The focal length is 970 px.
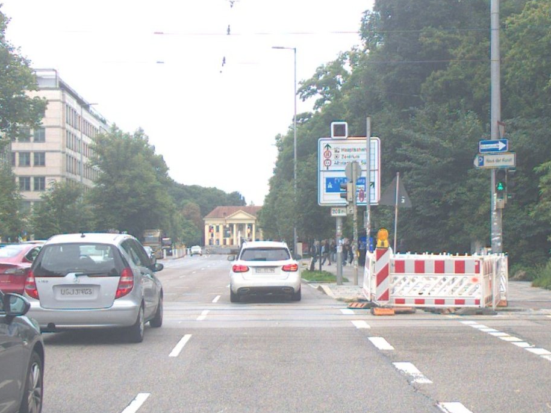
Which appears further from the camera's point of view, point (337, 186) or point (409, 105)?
point (409, 105)

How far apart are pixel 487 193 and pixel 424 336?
974 inches

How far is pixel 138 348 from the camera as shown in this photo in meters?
13.9

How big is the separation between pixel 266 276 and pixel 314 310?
2476 mm

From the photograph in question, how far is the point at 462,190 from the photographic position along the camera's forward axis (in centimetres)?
3943

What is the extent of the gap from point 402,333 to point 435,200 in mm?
26394

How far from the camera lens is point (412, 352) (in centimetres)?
1304

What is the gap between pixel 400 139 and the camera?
44.5 metres

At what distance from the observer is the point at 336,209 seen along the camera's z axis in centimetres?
3686

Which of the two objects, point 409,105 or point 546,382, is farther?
point 409,105

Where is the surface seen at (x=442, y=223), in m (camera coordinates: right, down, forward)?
(7.26, 0.72, 42.27)

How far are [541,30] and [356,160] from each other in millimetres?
8430

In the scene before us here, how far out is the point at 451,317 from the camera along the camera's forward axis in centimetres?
1897

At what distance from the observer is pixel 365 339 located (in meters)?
14.9

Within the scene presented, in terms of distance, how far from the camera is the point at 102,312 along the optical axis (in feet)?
44.4

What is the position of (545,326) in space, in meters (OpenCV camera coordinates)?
(4.63, 1.95, 16.58)

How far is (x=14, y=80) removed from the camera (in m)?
42.2

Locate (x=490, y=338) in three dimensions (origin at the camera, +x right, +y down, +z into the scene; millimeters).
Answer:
(3336, 1942, 15028)

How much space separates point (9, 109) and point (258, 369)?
33.2m

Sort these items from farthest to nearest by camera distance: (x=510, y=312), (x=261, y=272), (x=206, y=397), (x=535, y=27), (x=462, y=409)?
(x=535, y=27), (x=261, y=272), (x=510, y=312), (x=206, y=397), (x=462, y=409)

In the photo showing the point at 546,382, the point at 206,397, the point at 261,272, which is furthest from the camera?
the point at 261,272

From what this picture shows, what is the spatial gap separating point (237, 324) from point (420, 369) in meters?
6.58

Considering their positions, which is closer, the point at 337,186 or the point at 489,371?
the point at 489,371
